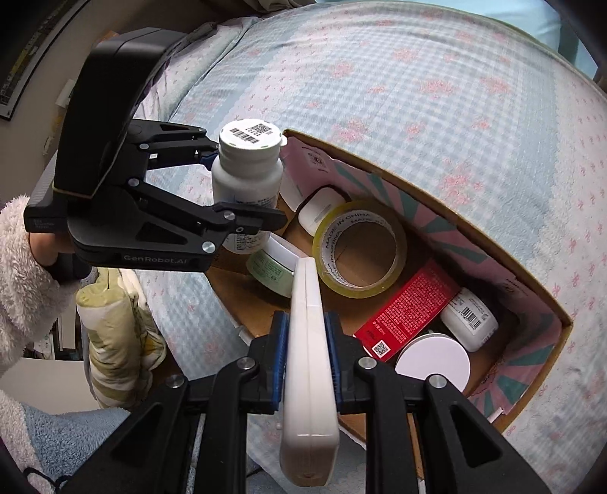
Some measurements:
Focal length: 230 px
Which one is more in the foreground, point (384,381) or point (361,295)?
Point (384,381).
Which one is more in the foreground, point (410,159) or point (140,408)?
Point (140,408).
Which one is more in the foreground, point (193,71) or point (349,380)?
Point (349,380).
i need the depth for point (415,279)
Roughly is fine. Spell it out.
Nineteen centimetres.
